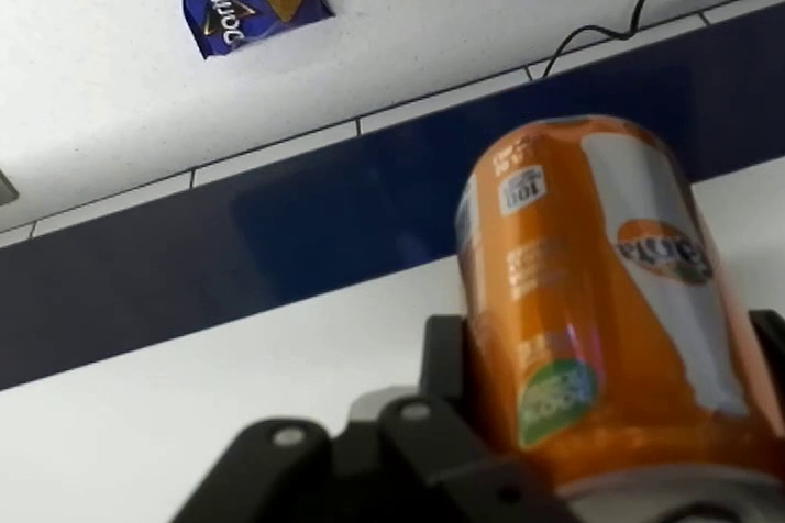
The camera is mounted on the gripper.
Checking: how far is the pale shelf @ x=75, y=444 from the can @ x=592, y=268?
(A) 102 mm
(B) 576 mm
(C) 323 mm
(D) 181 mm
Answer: D
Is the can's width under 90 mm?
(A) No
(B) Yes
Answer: B
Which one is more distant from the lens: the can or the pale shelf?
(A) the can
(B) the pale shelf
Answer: B
